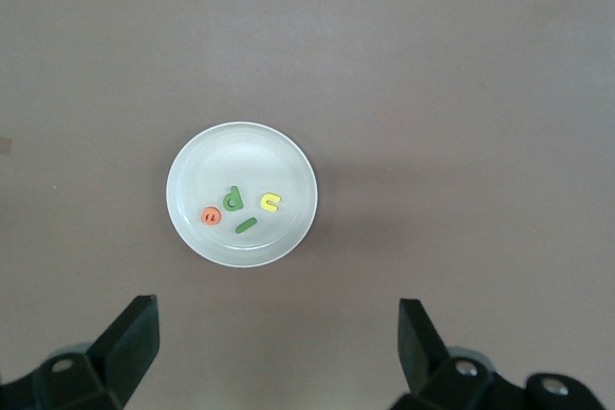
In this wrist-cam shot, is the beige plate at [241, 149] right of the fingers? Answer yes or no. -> No
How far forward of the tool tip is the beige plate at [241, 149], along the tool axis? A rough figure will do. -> 39 cm
